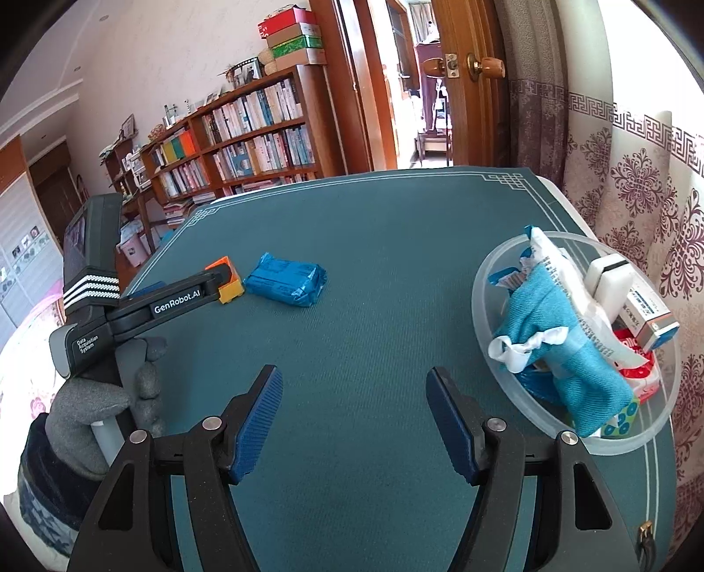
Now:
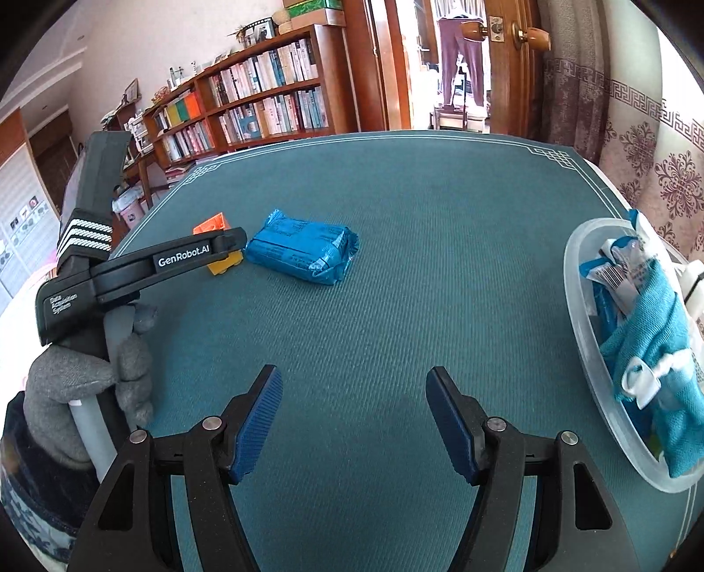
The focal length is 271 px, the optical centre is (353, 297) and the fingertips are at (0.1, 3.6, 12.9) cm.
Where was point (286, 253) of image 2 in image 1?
[275, 285]
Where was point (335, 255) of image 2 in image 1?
[309, 285]
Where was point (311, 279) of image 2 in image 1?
[293, 303]
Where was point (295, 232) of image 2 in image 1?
[281, 269]
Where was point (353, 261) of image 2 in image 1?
[323, 288]
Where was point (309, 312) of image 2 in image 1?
[293, 329]
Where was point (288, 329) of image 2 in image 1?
[279, 344]
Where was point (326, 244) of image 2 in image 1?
[303, 278]
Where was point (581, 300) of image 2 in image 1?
[481, 305]
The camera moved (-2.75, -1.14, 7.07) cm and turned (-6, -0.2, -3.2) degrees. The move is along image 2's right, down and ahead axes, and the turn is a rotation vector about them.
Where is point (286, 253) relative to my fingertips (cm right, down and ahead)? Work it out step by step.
In image 1: (275, 285)
Lens distortion: small
With the camera's turn undone = (275, 285) rotated by (6, 0.2, 3.2) degrees = (277, 252)
Shift in x = 277 - 286 = -9 px, too small to triangulate
Estimated depth ≈ 19.3 cm
Right of the camera ≈ -4.9 cm
Down from the camera ≈ -3.3 cm
From the fingertips = (right, down, depth) - fingertips = (-4.9, -3.3, 19.3) - (0.1, 3.6, 12.9) = (-5.0, -6.9, 6.4) cm
Is that point where the fingertips would close? no
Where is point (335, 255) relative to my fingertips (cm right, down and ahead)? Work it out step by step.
In image 1: (309, 285)
Lens distortion: small
With the camera's turn undone = (309, 285) rotated by (6, 0.2, 3.2) degrees = (311, 254)
Shift in x = 311 - 335 = -24 px
Pixels from centre = 311 - 353 = -42 px
Depth = (focal length · move right - pixels from centre · move ahead) / shift = (271 · (-2.75) - (-42) · 7.07) / (-24) = (-745.25 - (-296.94)) / (-24) = -448.31 / (-24) = 18.7 cm
Right of the camera = (x - centre x) · depth / focal length = (335 - 353) · 18.7 / 271 = -1.2 cm
Down from the camera = (y - centre y) · depth / focal length = (255 - 297) · 18.7 / 271 = -2.9 cm
From the fingertips = (right, down, depth) - fingertips = (-1.2, -2.9, 18.7) - (0.1, 3.6, 12.9) = (-1.3, -6.5, 5.8) cm
Is that point where the fingertips would close? no
